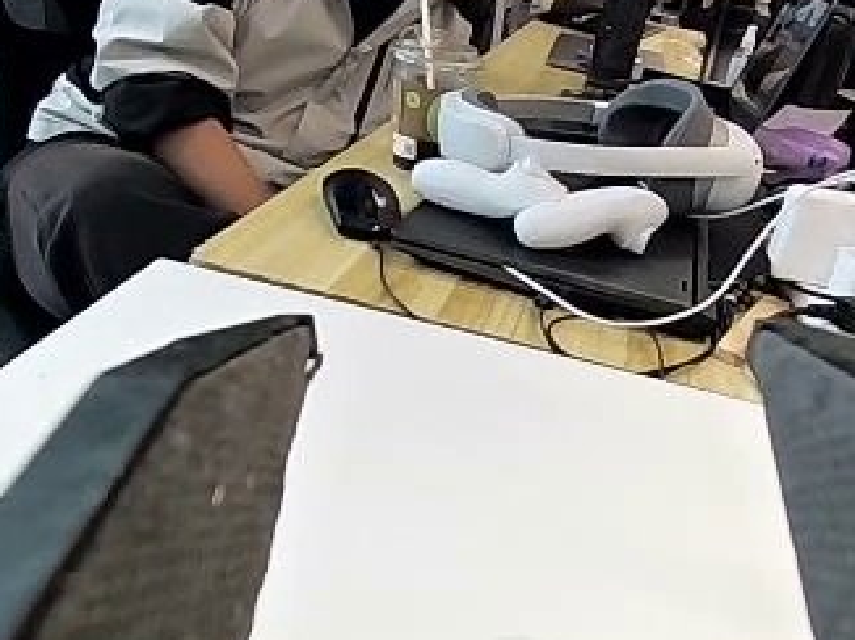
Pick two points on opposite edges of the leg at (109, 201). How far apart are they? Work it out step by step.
True span ≈ 18.1 cm
Edge pixels: (12, 251), (169, 172)
Apparent span = √((169 − 12)² + (251 − 172)²) = 176 px
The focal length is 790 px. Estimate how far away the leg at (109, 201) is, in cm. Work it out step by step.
Depth = focal length × true span ÷ apparent span = 790 × 18.1 ÷ 176 = 81.2 cm
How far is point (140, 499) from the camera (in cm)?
6.2
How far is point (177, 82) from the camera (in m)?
0.893
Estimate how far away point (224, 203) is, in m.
0.899
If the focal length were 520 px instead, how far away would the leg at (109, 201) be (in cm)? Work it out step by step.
Depth = focal length × true span ÷ apparent span = 520 × 18.1 ÷ 176 = 53.5 cm
